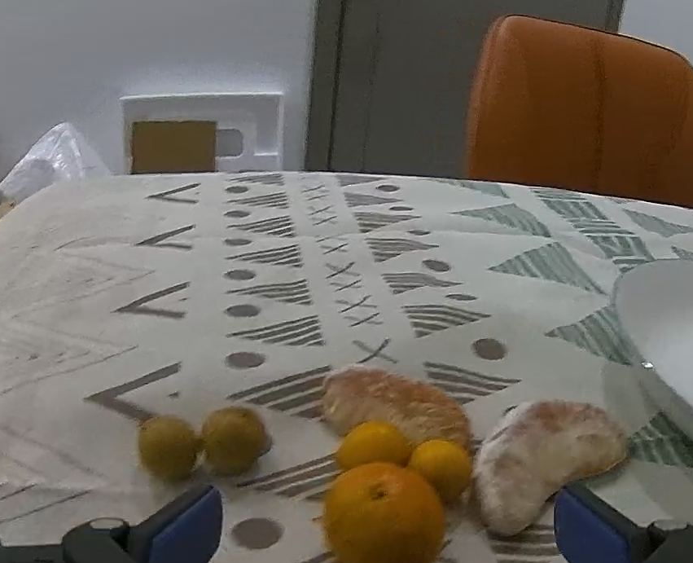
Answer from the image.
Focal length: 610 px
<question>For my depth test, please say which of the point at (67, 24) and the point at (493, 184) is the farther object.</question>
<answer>The point at (67, 24).</answer>
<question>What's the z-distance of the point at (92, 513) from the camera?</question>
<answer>Approx. 205 millimetres.</answer>
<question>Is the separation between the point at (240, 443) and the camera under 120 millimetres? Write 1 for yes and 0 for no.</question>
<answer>0</answer>
